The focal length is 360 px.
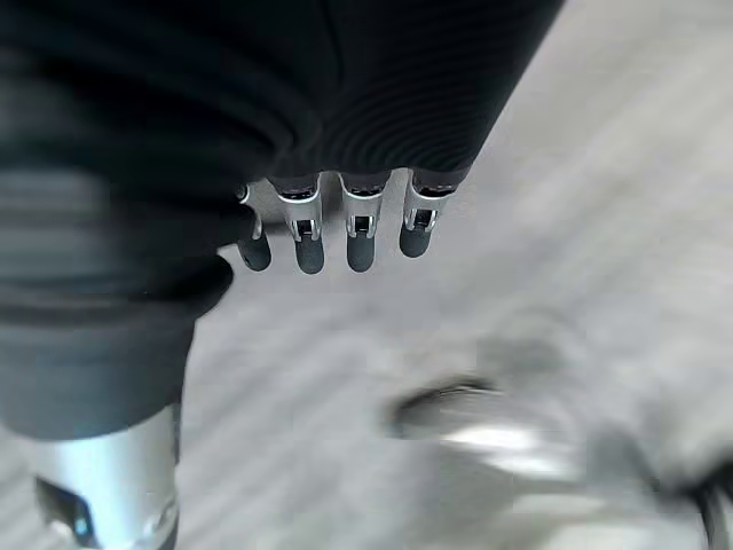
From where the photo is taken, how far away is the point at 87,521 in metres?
0.067

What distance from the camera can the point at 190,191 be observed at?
0.049m

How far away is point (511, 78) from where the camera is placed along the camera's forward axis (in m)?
0.063

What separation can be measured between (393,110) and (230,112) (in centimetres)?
2.8

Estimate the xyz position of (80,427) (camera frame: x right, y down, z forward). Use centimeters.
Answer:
(-4.4, 2.2, 5.9)

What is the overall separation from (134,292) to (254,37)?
0.037 m

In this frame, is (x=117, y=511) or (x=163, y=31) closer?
(x=163, y=31)

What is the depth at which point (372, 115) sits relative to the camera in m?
0.061

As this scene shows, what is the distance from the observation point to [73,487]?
63 millimetres

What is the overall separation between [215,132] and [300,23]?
0.016m

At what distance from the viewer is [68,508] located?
64 mm

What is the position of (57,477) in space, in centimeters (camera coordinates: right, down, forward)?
(-5.0, 3.2, 6.2)

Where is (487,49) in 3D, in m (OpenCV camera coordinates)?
(0.021, -0.036, 0.054)

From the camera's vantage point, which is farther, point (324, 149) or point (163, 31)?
point (324, 149)

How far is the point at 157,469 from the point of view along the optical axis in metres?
0.072

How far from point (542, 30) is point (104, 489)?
0.119 metres

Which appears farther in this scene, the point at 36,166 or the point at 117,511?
the point at 117,511

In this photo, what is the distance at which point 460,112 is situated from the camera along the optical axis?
6.5 cm

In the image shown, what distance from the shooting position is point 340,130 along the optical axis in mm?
63

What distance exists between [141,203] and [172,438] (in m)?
0.050

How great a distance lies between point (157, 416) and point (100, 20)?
6.2cm
